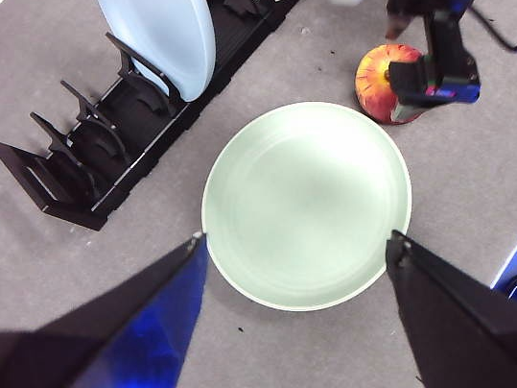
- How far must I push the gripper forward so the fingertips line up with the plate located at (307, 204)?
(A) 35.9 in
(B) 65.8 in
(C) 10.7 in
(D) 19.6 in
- C
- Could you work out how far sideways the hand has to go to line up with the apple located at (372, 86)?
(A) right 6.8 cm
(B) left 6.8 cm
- A
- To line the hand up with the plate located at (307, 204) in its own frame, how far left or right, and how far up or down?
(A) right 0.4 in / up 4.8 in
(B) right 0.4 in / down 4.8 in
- B
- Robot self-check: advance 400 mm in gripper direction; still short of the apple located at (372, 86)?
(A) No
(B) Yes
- A
